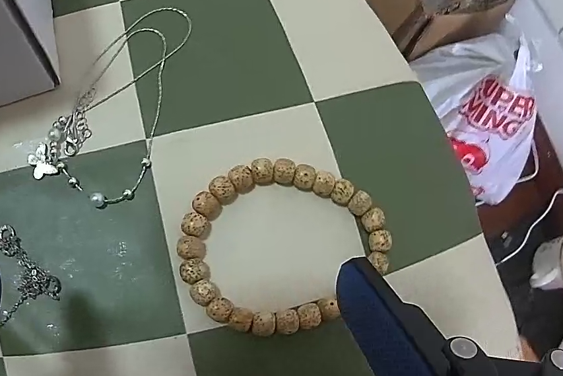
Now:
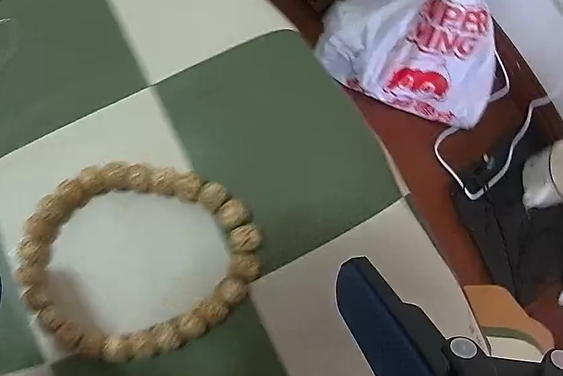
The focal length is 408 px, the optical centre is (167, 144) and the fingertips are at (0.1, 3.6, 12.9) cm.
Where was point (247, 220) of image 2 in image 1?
[384, 226]
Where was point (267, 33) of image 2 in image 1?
[407, 81]
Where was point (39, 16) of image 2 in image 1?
[210, 15]
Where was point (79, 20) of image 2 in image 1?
[250, 29]
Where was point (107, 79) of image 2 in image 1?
[273, 88]
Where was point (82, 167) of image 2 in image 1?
[253, 158]
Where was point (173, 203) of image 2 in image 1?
[327, 203]
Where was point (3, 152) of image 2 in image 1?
[170, 129]
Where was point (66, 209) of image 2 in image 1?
[235, 192]
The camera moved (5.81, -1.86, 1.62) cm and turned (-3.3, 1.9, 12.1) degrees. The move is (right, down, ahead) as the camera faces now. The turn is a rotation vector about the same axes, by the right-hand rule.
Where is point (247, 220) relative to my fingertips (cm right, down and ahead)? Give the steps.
In image 1: (384, 226)
Lens distortion: too large to triangulate
Depth ≈ 13.2 cm
Right of the camera = (x − centre x) × depth / focal length = (247 − 167) × 13.2 / 408 = 2.6 cm
Down from the camera = (y − centre y) × depth / focal length = (220 − 144) × 13.2 / 408 = 2.5 cm
From the fingertips = (right, down, depth) − fingertips = (2.6, 2.5, 13.2) − (0.1, 3.6, 12.9) = (2.5, -1.1, 0.3) cm
Would closing now pinch that exact spot? maybe
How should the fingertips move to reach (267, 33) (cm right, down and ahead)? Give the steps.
In image 1: (407, 81)
Lens distortion: too large to triangulate
Depth ≈ 15.3 cm
Right of the camera ≈ 3.9 cm
Down from the camera ≈ -4.4 cm
From the fingertips = (right, down, depth) − fingertips = (3.9, -4.4, 15.3) − (0.1, 3.6, 12.9) = (3.8, -8.0, 2.4) cm
Would closing now pinch that exact spot? no
